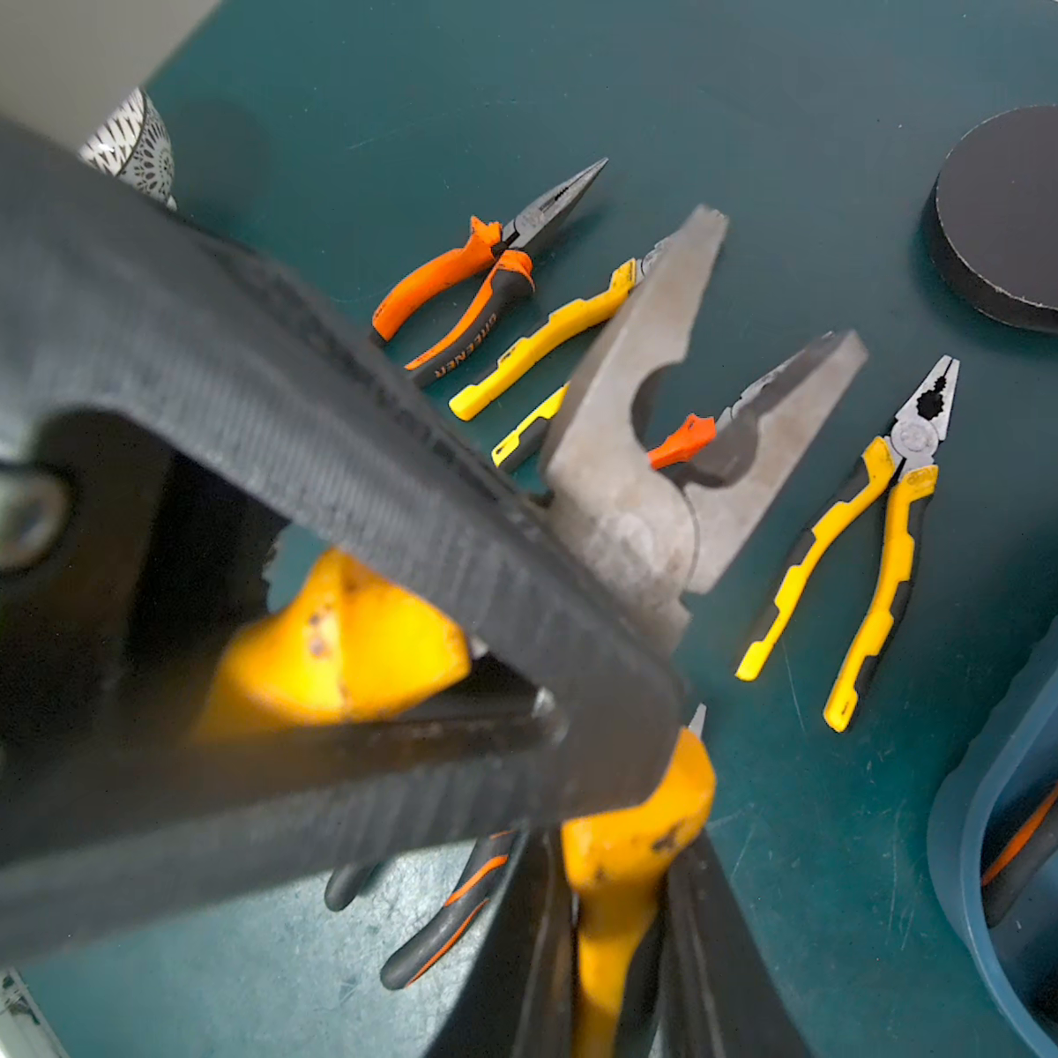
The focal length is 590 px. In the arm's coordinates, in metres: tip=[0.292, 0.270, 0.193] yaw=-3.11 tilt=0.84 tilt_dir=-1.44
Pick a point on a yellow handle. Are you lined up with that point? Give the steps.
Yellow handle: pixel (618, 860)
Going straight down, the gripper lands at: (631, 861)
Error right in the picture ≈ -0.001 m
Error up in the picture ≈ 0.003 m
Picture right, in the arm's axes = (cos(yaw), sin(yaw)) = (cos(-3.11), sin(-3.11)) = (-1.000, -0.032)
Picture up, in the arm's axes = (-sin(yaw), cos(yaw)) = (0.032, -1.000)
Move = error right × picture right + error up × picture up = -0.001 × (-1.000, -0.032) + 0.003 × (0.032, -1.000) = (0.001, -0.003) m
New position = tip + move = (0.292, 0.270) + (0.001, -0.003) = (0.293, 0.267) m
Distance to move = √(0.001² + (-0.003)²) = 0.003 m
Lined up (within 0.02 m)? 0.003 < 0.02, so yes
